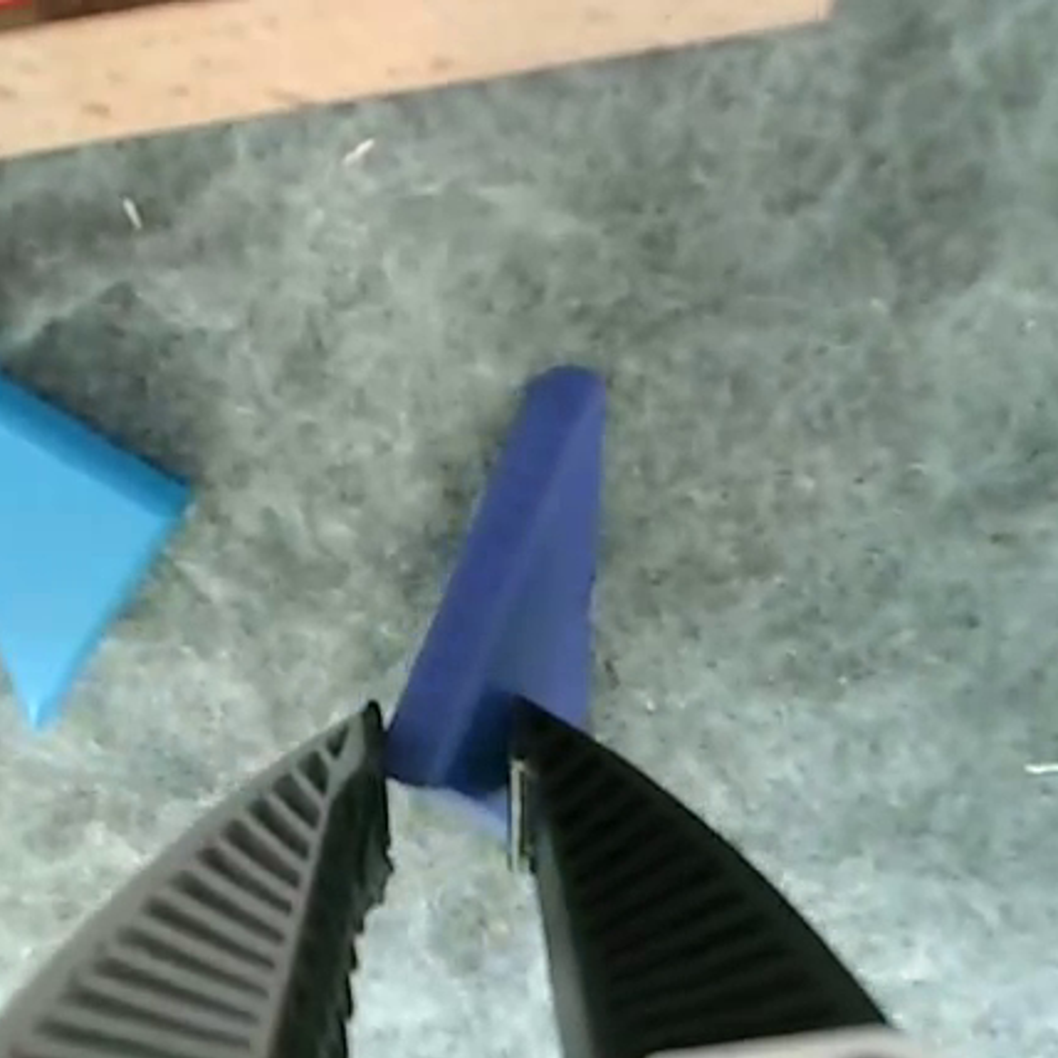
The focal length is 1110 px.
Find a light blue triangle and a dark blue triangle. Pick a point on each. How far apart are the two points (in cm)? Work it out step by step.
Light blue triangle: at (58, 517), depth ~ 12.1 cm
Dark blue triangle: at (540, 480), depth ~ 12.4 cm
Gap in the image plane ~ 5.2 cm
Depth gap = 12.4 - 12.1 = 0.3 cm
Distance = sqrt(gap in the image plane**2 + depth gap**2) = sqrt(5.2**2 + 0.3**2) = 5.2 cm
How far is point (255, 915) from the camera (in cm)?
9.5
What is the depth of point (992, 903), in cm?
15.6
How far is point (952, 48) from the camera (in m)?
0.111
